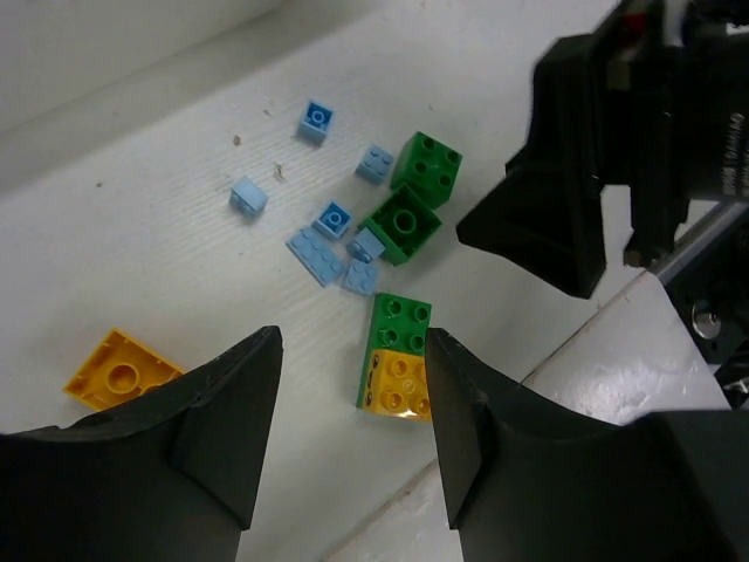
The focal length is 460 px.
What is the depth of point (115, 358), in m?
0.191
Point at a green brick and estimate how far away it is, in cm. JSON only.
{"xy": [399, 324], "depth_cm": 24.9}
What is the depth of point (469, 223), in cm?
23.0
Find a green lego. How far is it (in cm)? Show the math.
Position in the image: (427, 164)
Opposite edges: (400, 156), (453, 185)
Size in pixels = √((453 - 400)² + (185 - 156)²) = 60 px
Actual size ≈ 3.5 cm
Distance from the camera = focal length · actual size / size in pixels = 460 · 3.5 / 60 = 26.8 cm
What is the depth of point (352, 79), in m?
0.272
